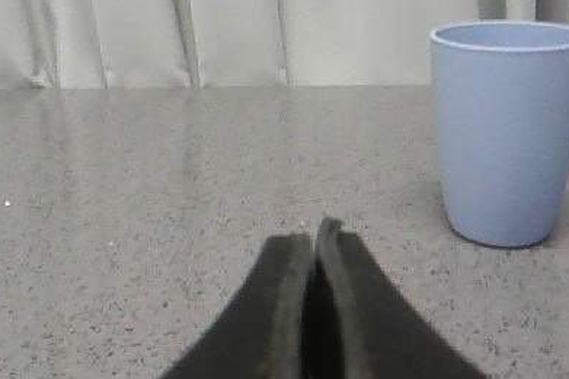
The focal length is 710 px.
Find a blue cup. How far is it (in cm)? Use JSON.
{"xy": [508, 77], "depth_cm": 33.0}
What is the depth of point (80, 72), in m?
0.72
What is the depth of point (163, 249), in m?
0.38
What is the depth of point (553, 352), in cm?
28.5
